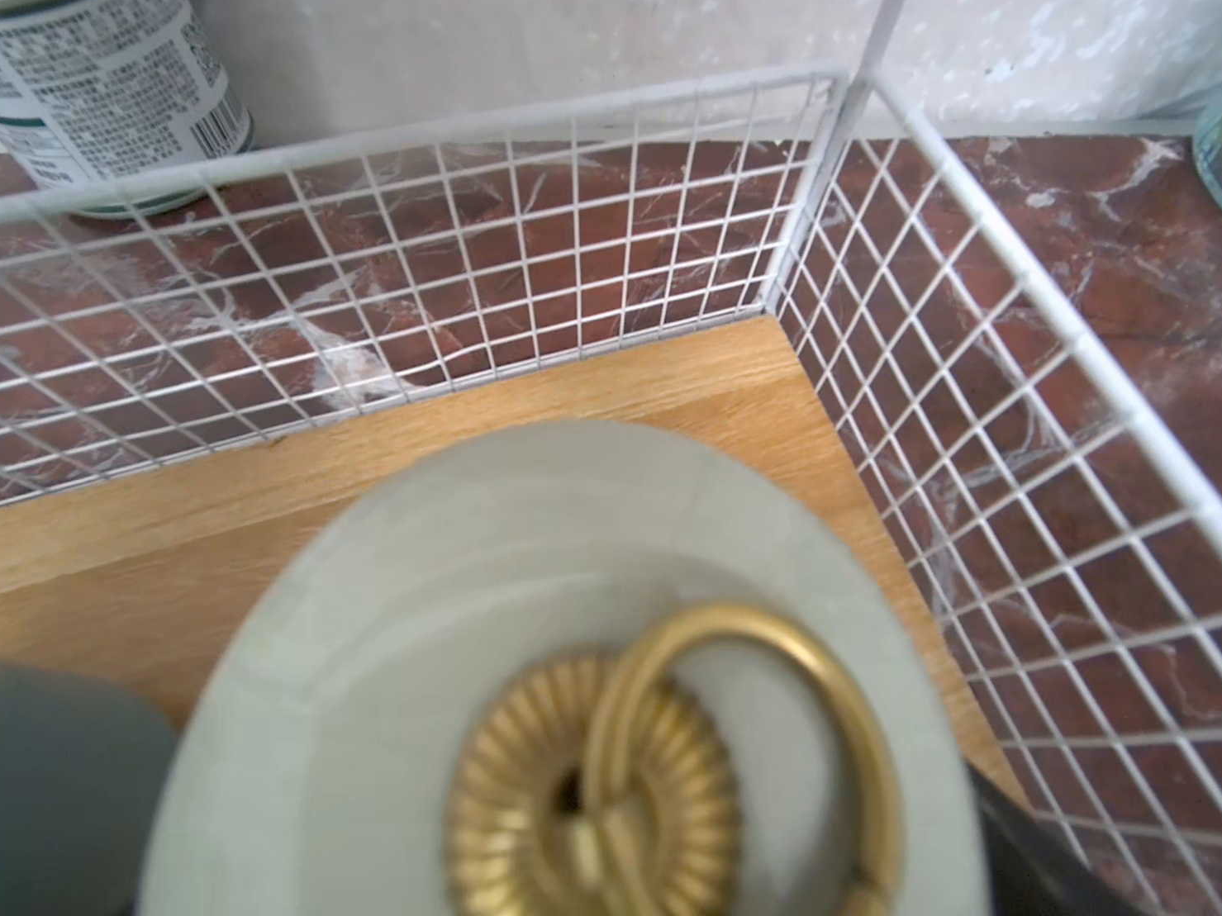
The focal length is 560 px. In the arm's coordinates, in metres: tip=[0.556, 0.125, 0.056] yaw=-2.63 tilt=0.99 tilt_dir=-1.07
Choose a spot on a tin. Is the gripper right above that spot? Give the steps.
Tin: pixel (53, 19)
Where the gripper would land: (621, 750)
Offset right in the picture ≈ -0.159 m
Offset up in the picture ≈ 0.163 m
Picture right, in the arm's axes = (cos(yaw), sin(yaw)) = (cos(-2.63), sin(-2.63)) = (-0.872, -0.490)
Picture up, in the arm's axes = (-sin(yaw), cos(yaw)) = (0.490, -0.872)
Move = offset right × picture right + offset up × picture up = -0.159 × (-0.872, -0.490) + 0.163 × (0.490, -0.872) = (0.219, -0.064) m
Target = tip + move = (0.556, 0.125) + (0.219, -0.064) = (0.775, 0.061) m
Length of the move = √(0.219² + (-0.064)²) = 0.228 m
Lined up (within 0.02 m)? 0.228 ≥ 0.02, so no
